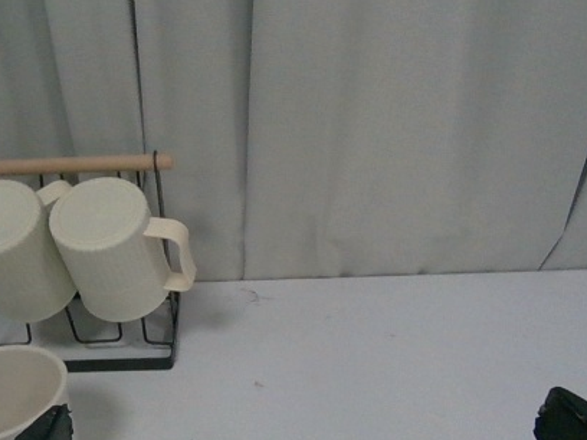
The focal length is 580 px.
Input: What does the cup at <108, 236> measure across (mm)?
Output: Roughly 89 mm
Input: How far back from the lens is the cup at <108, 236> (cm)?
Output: Roughly 41 cm
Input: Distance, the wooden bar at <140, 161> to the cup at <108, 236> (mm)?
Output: Roughly 96 mm
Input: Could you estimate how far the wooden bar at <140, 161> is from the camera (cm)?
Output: Roughly 48 cm
